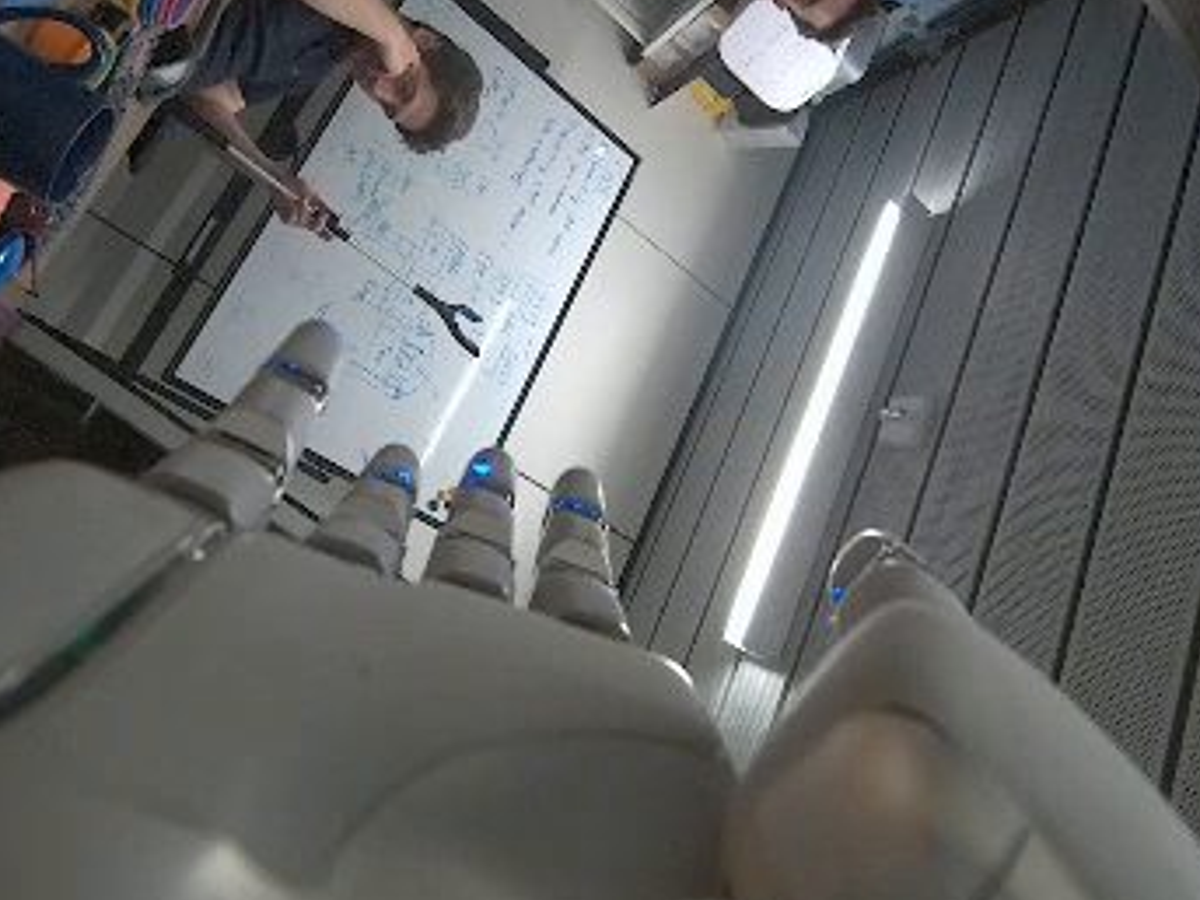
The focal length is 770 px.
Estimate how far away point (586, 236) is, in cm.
218.6
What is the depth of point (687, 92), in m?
2.63
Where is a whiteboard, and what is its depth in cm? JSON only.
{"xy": [484, 215], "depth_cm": 204.1}
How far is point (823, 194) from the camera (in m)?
2.59
